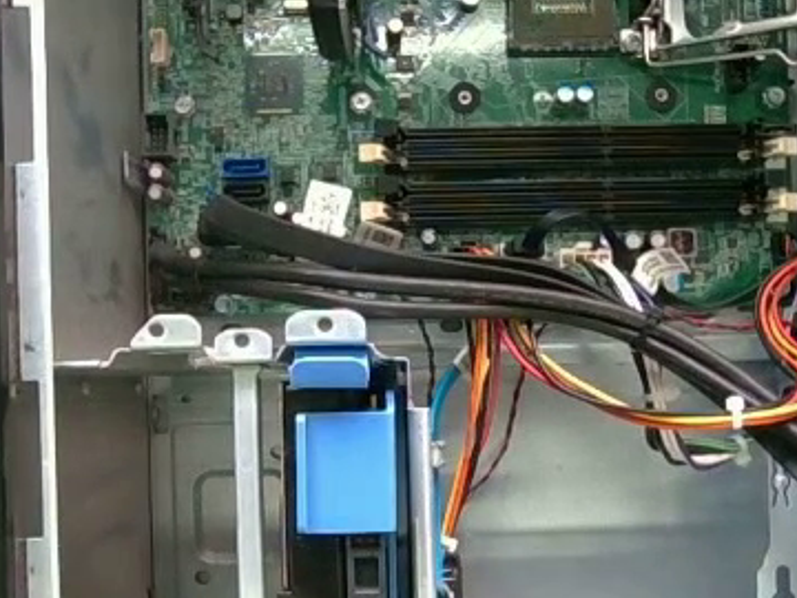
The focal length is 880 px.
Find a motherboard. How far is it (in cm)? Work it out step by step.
Pixel: (397, 56)
Endpoints: (145, 71), (789, 71)
Apparent size = 789 − 145 = 644 px
Real size ≈ 24.3 cm
Distance = focal length × real size ÷ apparent size = 880 × 24.3 ÷ 644 = 33.2 cm
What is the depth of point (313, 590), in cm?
19.2
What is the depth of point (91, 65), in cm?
27.2
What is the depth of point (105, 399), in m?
0.284
